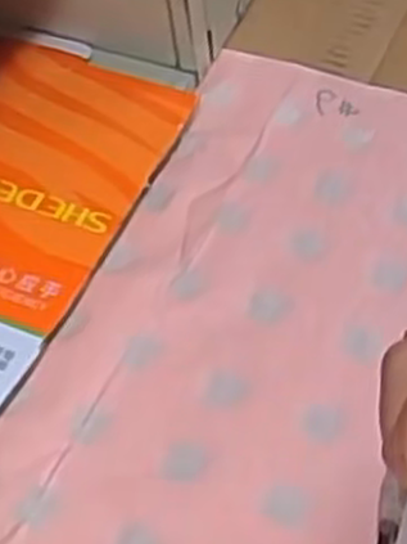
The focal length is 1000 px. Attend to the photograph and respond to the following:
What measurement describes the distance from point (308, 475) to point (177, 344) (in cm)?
8.5

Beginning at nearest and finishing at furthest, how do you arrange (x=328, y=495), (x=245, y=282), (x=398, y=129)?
(x=328, y=495) → (x=245, y=282) → (x=398, y=129)

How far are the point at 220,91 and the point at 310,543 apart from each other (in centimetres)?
26.0

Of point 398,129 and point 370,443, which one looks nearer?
point 370,443

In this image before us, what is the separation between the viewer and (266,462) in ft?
1.37

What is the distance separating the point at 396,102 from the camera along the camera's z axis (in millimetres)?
535

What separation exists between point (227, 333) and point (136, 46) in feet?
0.61

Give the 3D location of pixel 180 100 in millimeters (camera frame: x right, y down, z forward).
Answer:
(-12, -89, 523)

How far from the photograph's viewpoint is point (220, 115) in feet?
1.77

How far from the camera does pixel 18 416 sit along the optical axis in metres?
0.44

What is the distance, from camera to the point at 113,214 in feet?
1.59

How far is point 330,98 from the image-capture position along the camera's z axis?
542 mm

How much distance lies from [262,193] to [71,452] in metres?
0.16

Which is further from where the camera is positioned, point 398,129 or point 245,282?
point 398,129

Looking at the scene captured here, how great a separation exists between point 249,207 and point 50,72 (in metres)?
0.14

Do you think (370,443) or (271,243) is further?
(271,243)

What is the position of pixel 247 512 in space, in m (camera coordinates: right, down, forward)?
(0.018, 0.094, 0.406)

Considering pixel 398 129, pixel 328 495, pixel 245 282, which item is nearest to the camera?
pixel 328 495

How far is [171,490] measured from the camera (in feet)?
1.36

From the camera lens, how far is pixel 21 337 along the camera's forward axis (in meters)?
0.45

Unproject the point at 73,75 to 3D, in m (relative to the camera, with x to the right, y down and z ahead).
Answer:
(-0.071, -0.107, 0.548)

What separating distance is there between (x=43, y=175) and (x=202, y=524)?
193 mm

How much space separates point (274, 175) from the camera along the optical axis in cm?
50.9
